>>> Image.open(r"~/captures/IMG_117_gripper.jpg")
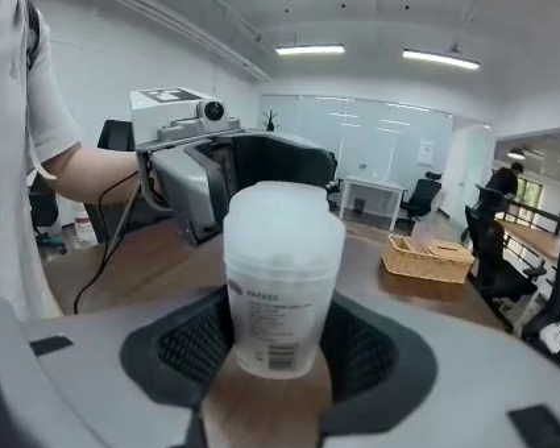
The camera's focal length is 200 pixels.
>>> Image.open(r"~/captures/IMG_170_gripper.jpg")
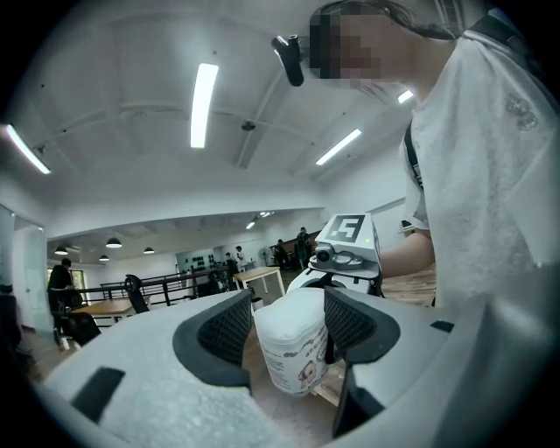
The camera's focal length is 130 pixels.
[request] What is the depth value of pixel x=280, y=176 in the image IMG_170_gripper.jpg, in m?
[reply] 3.68
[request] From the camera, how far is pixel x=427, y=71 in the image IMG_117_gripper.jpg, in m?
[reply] 2.57
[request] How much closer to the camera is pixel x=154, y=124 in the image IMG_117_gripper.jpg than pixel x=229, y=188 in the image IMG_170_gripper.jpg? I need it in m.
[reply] 2.67
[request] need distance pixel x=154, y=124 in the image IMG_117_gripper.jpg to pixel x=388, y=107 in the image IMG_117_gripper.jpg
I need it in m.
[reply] 4.27
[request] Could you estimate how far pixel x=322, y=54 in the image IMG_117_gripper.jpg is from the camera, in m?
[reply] 3.26
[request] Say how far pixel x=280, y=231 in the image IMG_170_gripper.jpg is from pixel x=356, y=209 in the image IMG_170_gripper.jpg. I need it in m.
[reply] 2.91
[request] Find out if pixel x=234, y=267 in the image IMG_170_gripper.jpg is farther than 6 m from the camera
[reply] nope
